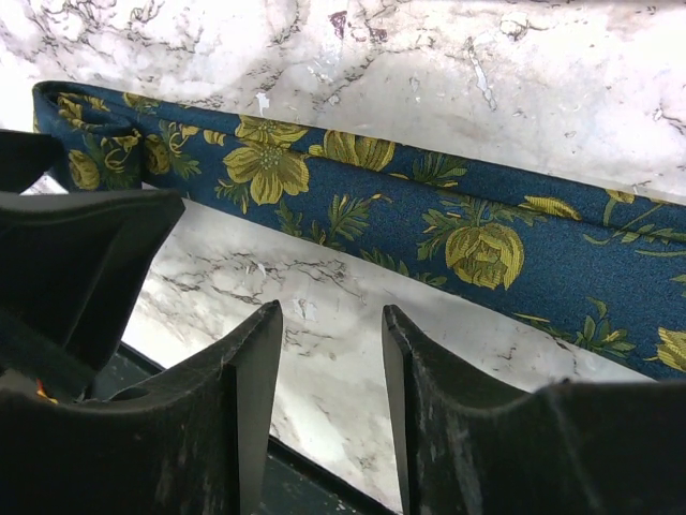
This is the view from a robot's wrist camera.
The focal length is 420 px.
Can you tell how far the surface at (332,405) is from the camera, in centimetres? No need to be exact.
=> 21 cm
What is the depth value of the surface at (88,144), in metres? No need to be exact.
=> 0.18 m
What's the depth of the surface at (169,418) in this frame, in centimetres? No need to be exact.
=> 6 cm
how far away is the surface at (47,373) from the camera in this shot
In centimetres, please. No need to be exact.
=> 12 cm
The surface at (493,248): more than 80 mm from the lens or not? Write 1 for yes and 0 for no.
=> 1
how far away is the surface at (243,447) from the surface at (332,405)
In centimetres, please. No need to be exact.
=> 11 cm
